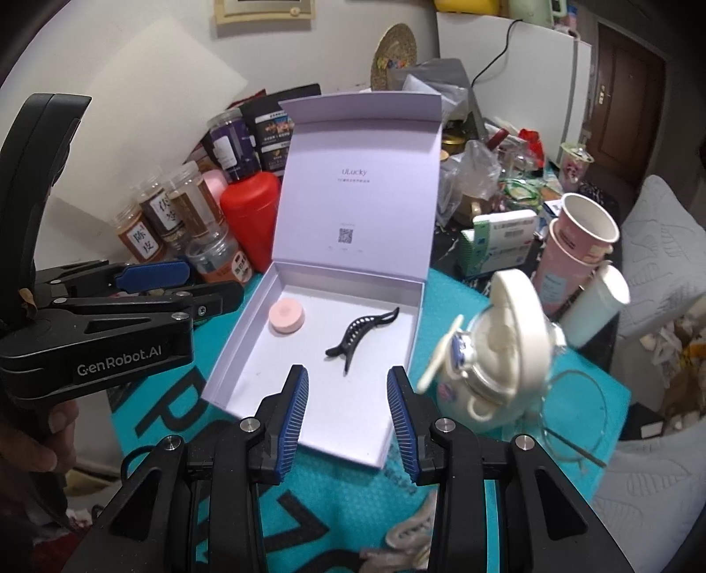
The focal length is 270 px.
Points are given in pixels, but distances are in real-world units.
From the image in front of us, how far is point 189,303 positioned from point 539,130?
100.2 centimetres

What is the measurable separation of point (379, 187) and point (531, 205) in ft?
1.075

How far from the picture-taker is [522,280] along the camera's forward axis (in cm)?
14.9

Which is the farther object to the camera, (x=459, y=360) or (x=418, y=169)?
(x=418, y=169)

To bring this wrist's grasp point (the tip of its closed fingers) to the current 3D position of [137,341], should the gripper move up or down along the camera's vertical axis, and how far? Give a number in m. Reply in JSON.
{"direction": "up", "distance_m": 0.023}

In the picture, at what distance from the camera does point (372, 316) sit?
355 mm

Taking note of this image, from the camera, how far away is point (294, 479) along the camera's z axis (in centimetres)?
26.5

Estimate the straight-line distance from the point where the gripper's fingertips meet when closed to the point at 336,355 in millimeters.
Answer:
223

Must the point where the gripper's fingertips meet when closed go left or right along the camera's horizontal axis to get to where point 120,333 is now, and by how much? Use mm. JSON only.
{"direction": "left", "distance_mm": 74}

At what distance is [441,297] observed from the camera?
0.374 m

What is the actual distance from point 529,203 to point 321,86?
1.793 feet

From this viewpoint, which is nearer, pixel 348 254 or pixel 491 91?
pixel 348 254

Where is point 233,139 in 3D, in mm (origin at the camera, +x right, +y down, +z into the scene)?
(-175, -247, 335)

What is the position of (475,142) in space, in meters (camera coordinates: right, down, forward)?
(0.199, -0.247, 0.337)

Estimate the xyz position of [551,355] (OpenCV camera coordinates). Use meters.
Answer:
(0.158, 0.042, 0.164)

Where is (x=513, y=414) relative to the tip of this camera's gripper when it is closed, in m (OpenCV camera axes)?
(0.142, 0.062, 0.058)

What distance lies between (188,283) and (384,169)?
0.339 meters

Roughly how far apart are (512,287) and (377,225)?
218 millimetres

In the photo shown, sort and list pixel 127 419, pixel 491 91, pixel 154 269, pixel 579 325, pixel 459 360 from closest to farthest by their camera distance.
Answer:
pixel 154 269
pixel 459 360
pixel 579 325
pixel 127 419
pixel 491 91

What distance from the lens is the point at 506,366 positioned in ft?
0.536

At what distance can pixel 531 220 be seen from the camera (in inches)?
12.53

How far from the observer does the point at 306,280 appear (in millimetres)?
406

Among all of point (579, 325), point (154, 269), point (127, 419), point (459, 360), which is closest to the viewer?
point (154, 269)

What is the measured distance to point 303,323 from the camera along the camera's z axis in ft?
1.267

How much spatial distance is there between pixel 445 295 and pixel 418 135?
0.748ft

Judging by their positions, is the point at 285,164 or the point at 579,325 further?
the point at 285,164

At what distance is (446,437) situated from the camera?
0.070 meters
